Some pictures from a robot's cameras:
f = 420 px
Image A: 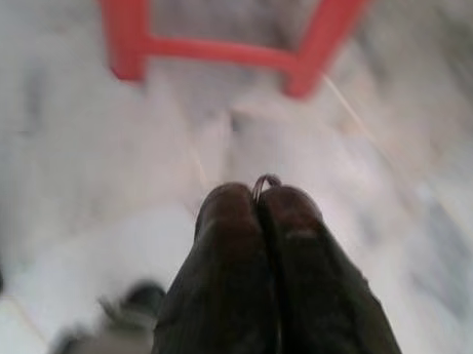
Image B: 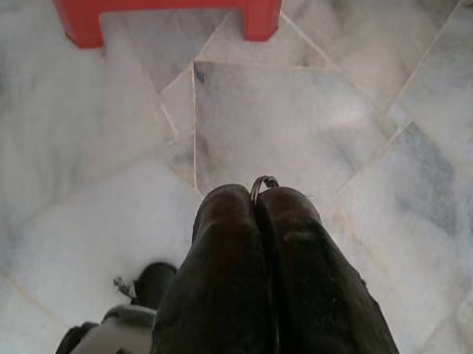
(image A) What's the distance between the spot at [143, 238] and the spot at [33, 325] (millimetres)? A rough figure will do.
201
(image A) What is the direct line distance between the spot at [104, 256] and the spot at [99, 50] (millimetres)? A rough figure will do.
319
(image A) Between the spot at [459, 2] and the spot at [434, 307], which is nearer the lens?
spot at [434, 307]
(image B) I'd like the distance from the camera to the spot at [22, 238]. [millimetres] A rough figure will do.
618
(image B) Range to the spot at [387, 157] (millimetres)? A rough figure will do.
687
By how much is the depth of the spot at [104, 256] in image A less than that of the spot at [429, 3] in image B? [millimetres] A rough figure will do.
99
